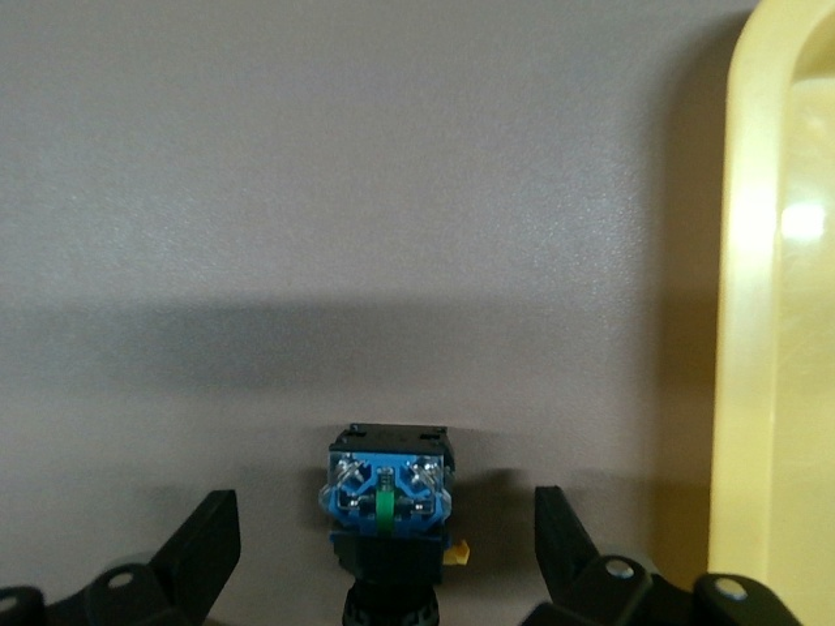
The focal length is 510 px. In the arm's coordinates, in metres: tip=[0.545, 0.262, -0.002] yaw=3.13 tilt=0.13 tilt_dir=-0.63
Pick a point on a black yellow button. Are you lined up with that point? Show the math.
Black yellow button: pixel (388, 496)
Spot straight below the gripper: (387, 499)
Error right in the image: about 0.006 m
Error up in the image: about 0.012 m
Image right, in the arm's axes = (cos(yaw), sin(yaw)) = (cos(3.13), sin(3.13)) = (-1.000, 0.012)
Image up, in the arm's axes = (-sin(yaw), cos(yaw)) = (-0.012, -1.000)
Move = error right * image right + error up * image up = 0.006 * (-1.000, 0.012) + 0.012 * (-0.012, -1.000) = (-0.006, -0.012) m
Target = tip + move = (0.545, 0.262) + (-0.006, -0.012) = (0.539, 0.250) m
Length of the move = sqrt((-0.006)^2 + (-0.012)^2) = 0.013 m
Lined up (within 0.02 m)? 0.013 < 0.02, so yes
